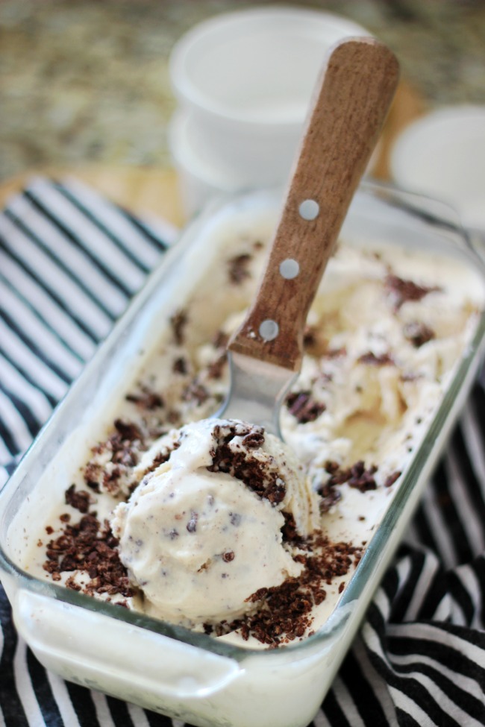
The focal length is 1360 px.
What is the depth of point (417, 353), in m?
0.464
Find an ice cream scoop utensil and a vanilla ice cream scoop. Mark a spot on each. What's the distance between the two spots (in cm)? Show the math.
Ice cream scoop utensil: at (310, 225), depth ≈ 41.8 cm
Vanilla ice cream scoop: at (213, 520), depth ≈ 38.4 cm
Offset in the image plane ≈ 9.2 cm
Depth offset = 41.8 − 38.4 = 3.4 cm
Distance = √(offset in the image plane² + depth offset²) = √(9.2² + 3.4²) = 9.8 cm
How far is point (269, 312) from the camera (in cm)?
42.2
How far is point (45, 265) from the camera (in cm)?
55.3
